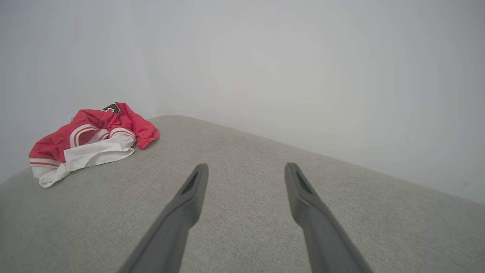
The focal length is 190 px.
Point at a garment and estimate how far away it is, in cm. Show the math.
Location: (87, 140)
Opposite edges: (79, 110), (100, 164)
Size in pixels = √((100 - 79)² + (164 - 110)²) = 58 px
Physical size ≈ 12.5 cm
Distance from the camera = focal length × physical size / size in pixels = 190 × 12.5 / 58 = 40.9 cm
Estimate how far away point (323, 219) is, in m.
0.072
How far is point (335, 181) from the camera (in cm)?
33.6
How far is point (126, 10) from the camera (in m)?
0.786
